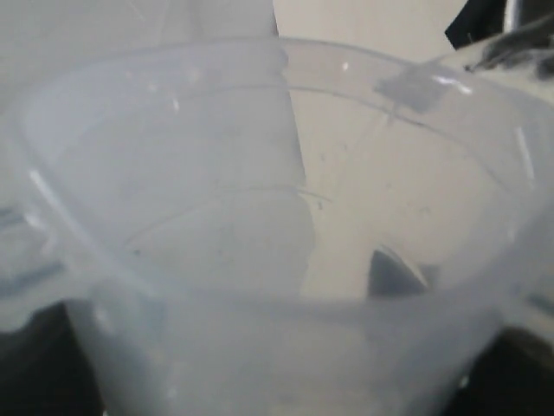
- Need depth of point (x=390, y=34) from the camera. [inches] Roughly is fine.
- Point (x=390, y=34) lies at roughly 13 inches from the camera.
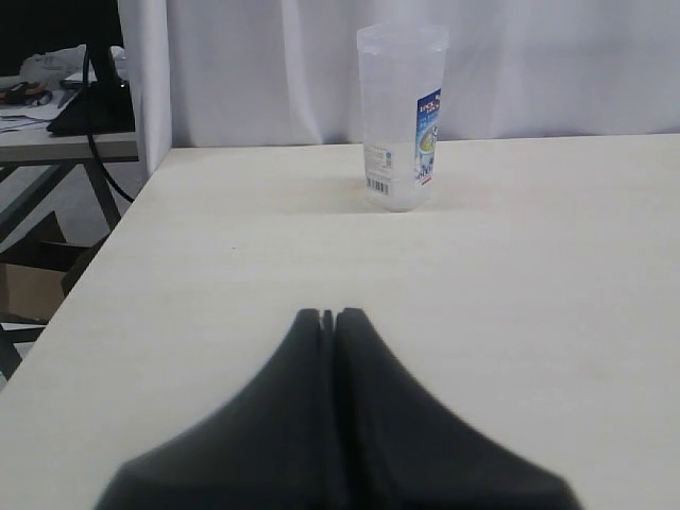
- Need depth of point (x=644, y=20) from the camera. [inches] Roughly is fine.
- Point (x=644, y=20) lies at roughly 24 inches from the camera.
